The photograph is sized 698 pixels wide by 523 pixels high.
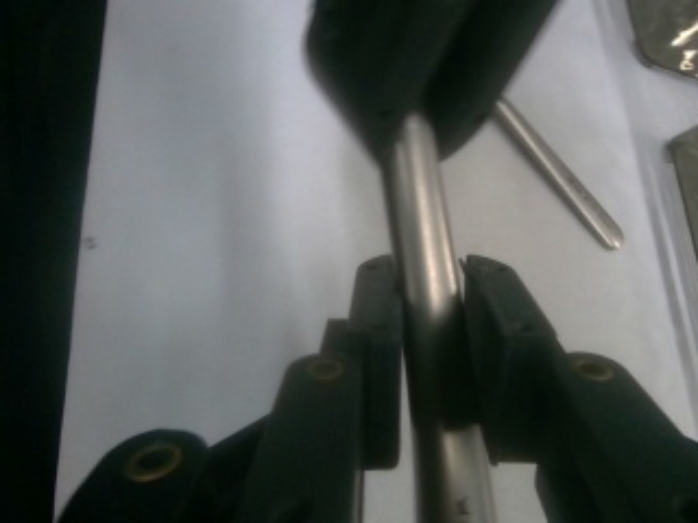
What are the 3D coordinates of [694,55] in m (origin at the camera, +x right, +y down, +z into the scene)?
(0.183, -0.109, 0.234)

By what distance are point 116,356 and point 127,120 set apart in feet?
0.201

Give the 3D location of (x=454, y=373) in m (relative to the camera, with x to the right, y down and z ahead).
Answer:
(0.017, 0.018, 0.075)

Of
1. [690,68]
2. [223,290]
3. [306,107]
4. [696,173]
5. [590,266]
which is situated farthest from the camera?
[690,68]

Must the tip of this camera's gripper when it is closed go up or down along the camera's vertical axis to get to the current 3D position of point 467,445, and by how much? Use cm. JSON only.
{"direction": "down", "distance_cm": 2.2}

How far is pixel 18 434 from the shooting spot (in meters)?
0.105

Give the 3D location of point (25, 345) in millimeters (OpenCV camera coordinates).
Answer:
(-71, 18, 110)

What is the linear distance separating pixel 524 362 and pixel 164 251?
95 millimetres

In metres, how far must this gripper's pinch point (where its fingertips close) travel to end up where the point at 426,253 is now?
0.035

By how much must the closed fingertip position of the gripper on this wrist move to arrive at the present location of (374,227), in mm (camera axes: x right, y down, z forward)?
(-10, -17, 39)

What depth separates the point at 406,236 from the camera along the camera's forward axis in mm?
78

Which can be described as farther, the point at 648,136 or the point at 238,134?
the point at 648,136

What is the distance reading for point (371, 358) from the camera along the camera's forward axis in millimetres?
67

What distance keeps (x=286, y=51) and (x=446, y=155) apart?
0.090 m

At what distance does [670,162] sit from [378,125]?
0.222 m

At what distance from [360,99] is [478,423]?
0.177ft

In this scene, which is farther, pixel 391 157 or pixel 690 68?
pixel 690 68

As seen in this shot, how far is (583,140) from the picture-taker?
0.669ft

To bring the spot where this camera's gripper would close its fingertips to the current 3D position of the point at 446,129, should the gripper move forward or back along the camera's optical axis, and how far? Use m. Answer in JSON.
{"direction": "back", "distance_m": 0.030}

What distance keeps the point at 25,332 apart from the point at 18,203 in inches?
1.20

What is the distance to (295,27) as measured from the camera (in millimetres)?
159

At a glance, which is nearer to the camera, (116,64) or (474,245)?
(116,64)

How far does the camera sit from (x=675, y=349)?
19.1 cm

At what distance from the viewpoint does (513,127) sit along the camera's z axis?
0.602ft

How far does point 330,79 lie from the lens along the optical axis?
7.8 centimetres

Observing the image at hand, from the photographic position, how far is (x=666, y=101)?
0.788 ft

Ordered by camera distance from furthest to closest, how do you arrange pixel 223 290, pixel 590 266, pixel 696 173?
pixel 696 173 > pixel 590 266 > pixel 223 290
